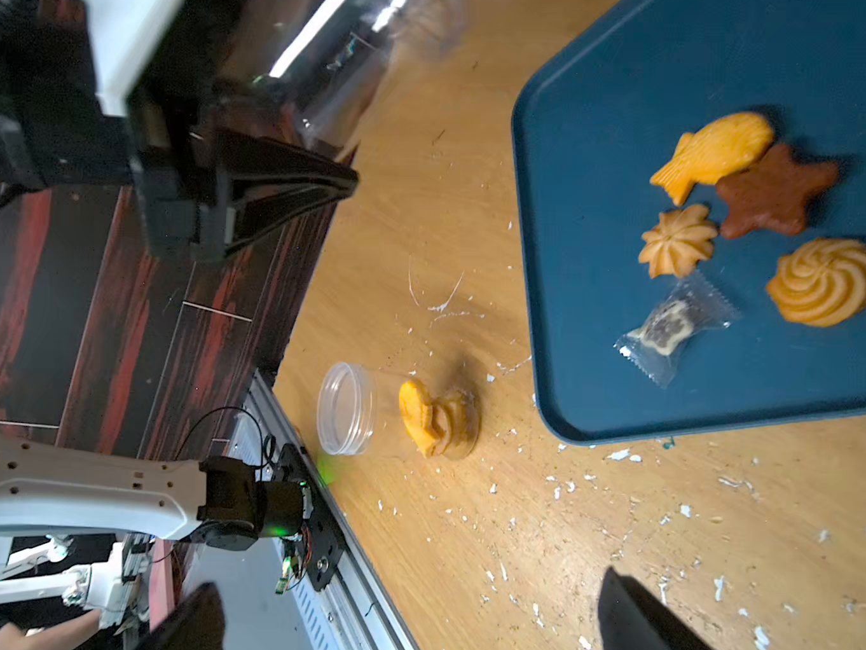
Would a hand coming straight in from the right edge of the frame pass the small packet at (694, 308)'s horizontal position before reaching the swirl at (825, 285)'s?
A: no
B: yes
A: no
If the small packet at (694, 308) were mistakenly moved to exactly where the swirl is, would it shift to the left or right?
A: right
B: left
A: right
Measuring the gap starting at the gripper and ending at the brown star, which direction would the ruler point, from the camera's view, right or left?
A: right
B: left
A: right
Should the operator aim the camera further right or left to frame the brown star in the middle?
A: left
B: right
B: right
